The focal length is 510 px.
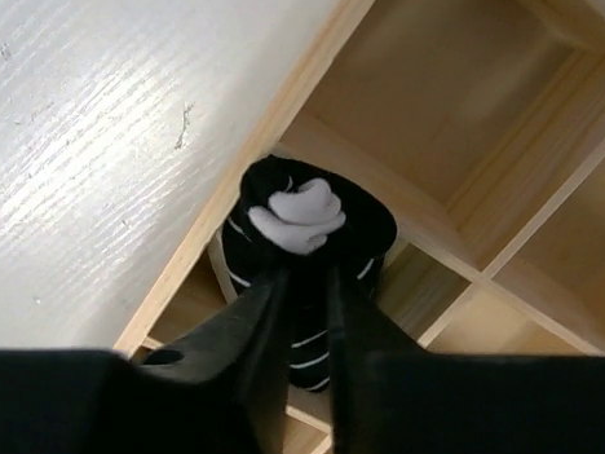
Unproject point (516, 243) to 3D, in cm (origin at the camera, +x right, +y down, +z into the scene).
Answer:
(6.2, 0.5, 14.4)

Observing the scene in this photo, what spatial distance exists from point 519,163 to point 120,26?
0.141m

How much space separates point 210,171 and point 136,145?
0.028m

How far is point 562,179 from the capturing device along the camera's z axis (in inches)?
5.41

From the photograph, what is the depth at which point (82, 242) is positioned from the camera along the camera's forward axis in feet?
0.685

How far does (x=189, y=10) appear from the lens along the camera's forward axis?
168 mm

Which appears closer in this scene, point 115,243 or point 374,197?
point 374,197

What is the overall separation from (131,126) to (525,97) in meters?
0.143

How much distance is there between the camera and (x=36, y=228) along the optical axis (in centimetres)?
20.6

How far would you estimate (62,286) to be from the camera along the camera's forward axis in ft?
0.717

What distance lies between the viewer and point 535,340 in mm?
219

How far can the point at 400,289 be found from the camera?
0.611 ft

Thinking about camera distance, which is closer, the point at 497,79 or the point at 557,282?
the point at 497,79

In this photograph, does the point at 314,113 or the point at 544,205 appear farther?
the point at 314,113

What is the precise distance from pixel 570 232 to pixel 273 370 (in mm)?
151

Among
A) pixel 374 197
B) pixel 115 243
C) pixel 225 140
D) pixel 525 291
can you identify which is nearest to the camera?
pixel 374 197

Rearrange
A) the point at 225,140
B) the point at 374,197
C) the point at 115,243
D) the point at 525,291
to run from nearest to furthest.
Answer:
the point at 374,197 < the point at 525,291 < the point at 225,140 < the point at 115,243

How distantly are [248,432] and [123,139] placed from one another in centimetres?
14.2

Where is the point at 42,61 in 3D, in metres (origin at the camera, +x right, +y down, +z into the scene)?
(-0.090, -0.057, 0.177)

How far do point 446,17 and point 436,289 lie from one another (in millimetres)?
91

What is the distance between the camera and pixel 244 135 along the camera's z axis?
0.614ft

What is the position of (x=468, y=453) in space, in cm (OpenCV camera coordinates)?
(1.0, 1.3, 3.0)

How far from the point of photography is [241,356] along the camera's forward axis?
0.253 feet
